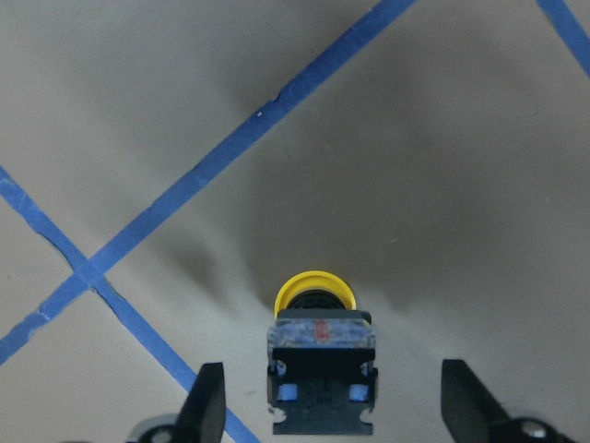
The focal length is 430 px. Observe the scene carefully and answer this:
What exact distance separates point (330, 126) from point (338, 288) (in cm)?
7.5

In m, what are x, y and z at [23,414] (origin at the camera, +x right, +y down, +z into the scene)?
(-0.139, 0.097, 0.216)

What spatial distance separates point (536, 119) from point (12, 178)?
243 mm

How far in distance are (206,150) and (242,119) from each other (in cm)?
2.2

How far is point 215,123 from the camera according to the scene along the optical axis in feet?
0.639

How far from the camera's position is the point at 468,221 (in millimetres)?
202

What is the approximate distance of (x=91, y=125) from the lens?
195 millimetres

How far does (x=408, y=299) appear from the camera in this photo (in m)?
0.207

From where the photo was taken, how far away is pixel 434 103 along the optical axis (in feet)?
0.635

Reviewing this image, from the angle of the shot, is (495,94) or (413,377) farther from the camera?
(413,377)

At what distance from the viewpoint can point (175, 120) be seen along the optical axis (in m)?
0.195

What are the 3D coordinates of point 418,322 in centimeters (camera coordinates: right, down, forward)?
(5.9, 4.9, 20.9)

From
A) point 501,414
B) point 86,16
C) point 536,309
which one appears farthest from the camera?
point 536,309

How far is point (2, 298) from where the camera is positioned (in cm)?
20.7

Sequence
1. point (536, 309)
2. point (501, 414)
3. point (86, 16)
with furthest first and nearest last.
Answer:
point (536, 309)
point (86, 16)
point (501, 414)

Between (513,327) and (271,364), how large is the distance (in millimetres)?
136

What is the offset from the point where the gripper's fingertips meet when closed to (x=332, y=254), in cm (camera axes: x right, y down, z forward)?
(0.4, -4.3, 4.4)

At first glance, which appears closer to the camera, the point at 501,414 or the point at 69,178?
the point at 501,414

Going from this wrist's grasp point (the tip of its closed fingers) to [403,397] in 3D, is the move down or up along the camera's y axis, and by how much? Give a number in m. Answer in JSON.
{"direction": "down", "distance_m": 0.030}

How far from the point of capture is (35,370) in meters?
0.212

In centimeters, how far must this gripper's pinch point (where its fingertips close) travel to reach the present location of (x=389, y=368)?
6.4

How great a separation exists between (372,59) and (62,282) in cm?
17.9

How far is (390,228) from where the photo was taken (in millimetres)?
202

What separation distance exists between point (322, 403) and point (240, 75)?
5.50 inches

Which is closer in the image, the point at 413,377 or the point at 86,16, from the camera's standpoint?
the point at 86,16

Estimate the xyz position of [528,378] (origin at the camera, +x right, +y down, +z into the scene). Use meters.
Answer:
(0.116, 0.078, 0.214)

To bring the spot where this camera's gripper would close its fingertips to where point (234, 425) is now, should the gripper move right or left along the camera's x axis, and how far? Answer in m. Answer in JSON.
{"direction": "left", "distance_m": 0.044}
